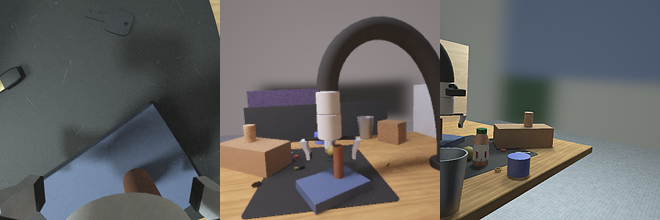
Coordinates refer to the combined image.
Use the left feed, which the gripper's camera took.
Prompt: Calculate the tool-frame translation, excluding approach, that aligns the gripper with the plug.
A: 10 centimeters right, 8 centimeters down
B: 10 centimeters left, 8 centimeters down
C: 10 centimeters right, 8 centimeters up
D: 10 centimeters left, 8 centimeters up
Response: D

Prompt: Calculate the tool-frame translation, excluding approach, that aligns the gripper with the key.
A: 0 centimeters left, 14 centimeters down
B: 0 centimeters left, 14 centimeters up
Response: B

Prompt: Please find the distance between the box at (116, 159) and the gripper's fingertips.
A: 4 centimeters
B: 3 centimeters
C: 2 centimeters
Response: A

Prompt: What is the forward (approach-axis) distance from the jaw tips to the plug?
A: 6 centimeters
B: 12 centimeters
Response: A

